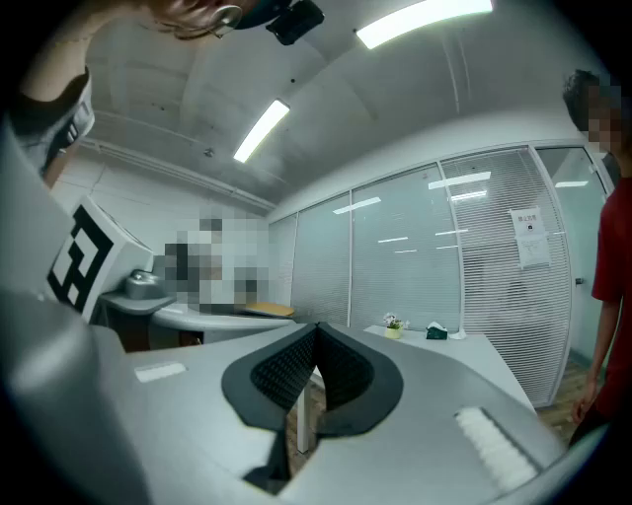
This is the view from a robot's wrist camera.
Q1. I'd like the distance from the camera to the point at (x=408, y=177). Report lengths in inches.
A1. 50.6 in or so.

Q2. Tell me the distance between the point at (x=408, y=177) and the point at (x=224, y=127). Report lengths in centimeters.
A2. Somewhere around 264.6 cm.

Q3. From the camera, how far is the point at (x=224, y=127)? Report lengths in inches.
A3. Its depth is about 66.3 in.

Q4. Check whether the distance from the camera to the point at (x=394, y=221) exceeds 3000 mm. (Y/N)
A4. N

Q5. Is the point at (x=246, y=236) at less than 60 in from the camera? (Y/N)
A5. N

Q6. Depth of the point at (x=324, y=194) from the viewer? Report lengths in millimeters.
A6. It's roughly 2056 mm from the lens.

